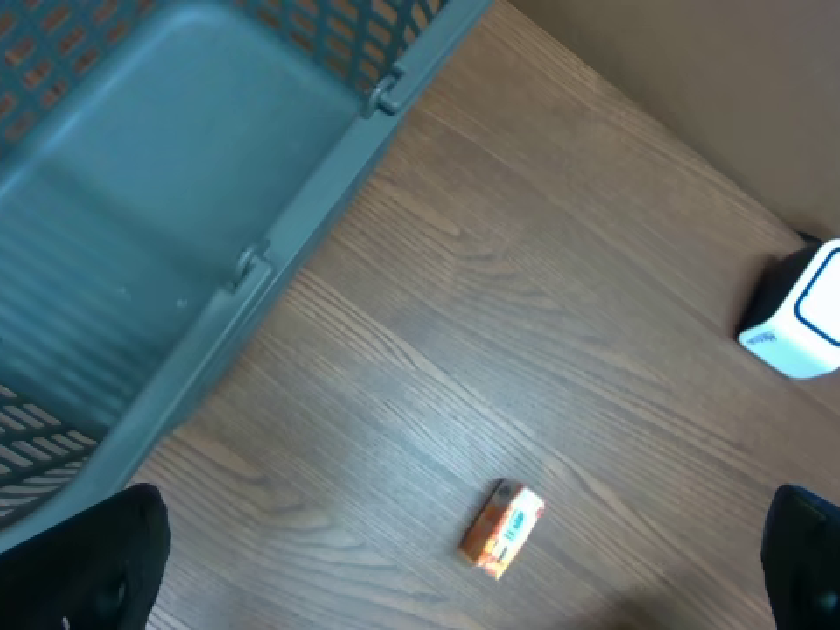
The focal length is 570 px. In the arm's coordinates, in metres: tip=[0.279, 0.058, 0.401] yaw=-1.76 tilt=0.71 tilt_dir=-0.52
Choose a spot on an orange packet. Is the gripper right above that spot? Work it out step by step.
Orange packet: pixel (501, 527)
Spot straight below the gripper: (324, 454)
Gap right in the picture ~ 0.141 m
Gap up in the picture ~ -0.057 m
Picture right, in the arm's axes = (cos(yaw), sin(yaw)) = (cos(-1.76), sin(-1.76)) = (-0.188, -0.982)
Picture up, in the arm's axes = (-sin(yaw), cos(yaw)) = (0.982, -0.188)
Move = gap right * picture right + gap up * picture up = 0.141 * (-0.188, -0.982) + (-0.057) * (0.982, -0.188) = (-0.082, -0.128) m
Goal = tip + move = (0.279, 0.058) + (-0.082, -0.128) = (0.197, -0.070) m
Distance to move = sqrt((-0.082)**2 + (-0.128)**2) = 0.152 m
Lined up (within 0.02 m)? 0.152 >= 0.02, so no
